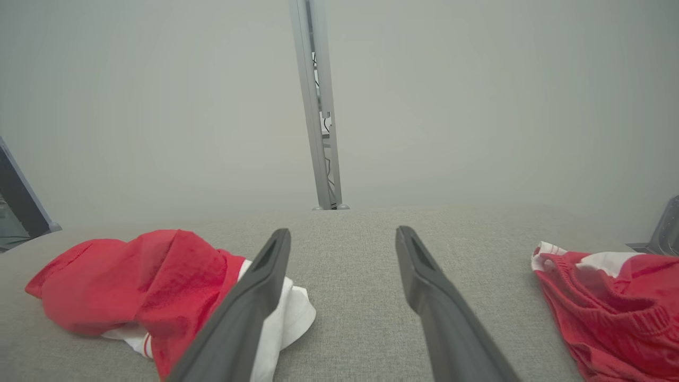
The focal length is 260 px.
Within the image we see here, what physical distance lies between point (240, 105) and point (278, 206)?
11.31 inches

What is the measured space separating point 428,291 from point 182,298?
0.172 meters

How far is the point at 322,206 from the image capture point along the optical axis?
0.782 meters

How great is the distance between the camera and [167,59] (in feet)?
2.072

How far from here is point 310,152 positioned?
71.0 centimetres

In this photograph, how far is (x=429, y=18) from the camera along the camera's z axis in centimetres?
55.0

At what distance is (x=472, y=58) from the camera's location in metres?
0.572

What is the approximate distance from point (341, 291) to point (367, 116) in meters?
0.506

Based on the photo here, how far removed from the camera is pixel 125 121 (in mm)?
709

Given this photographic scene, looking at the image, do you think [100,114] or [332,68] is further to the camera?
[100,114]

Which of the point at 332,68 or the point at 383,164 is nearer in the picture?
the point at 332,68

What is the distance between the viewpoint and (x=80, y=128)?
28.60 inches

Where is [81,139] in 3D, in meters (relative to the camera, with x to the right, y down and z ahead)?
(-0.750, -0.212, 0.741)

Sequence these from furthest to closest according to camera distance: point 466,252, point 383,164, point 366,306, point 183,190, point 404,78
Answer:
point 183,190 → point 383,164 → point 404,78 → point 466,252 → point 366,306

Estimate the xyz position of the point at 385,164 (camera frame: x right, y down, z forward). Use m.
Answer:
(0.126, -0.126, 0.704)

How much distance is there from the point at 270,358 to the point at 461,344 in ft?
0.539

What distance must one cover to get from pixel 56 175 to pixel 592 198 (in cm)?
158.5

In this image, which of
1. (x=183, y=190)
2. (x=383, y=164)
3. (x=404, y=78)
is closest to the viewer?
(x=404, y=78)

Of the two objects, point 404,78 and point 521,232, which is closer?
point 521,232

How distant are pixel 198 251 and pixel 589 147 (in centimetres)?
85.3

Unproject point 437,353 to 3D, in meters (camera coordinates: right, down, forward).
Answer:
(0.026, 0.037, 0.068)

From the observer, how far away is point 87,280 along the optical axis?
0.234m

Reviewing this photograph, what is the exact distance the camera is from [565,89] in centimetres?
57.0
